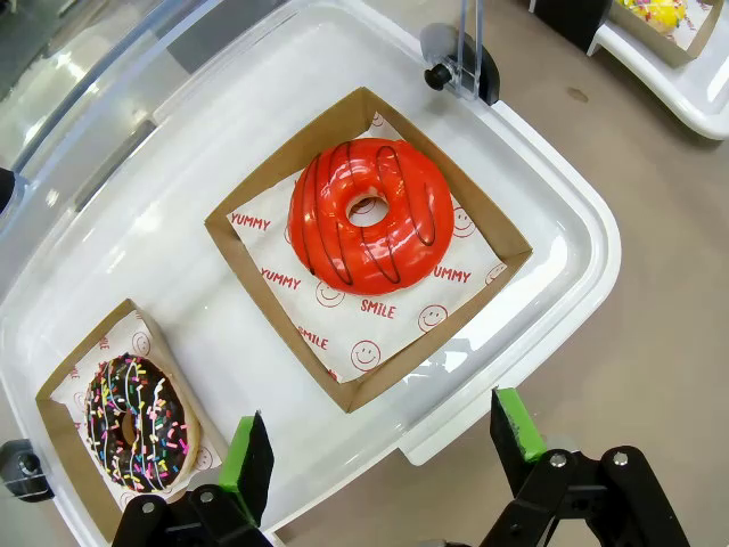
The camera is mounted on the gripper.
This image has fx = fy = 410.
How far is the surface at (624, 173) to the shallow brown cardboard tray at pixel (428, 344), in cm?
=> 17.8 cm
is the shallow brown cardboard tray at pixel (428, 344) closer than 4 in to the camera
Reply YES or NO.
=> NO
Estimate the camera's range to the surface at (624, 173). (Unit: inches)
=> 9.2 in
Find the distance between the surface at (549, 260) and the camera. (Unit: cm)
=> 22.4 cm
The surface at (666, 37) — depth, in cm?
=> 20.8 cm
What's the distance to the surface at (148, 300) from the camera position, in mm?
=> 272 mm
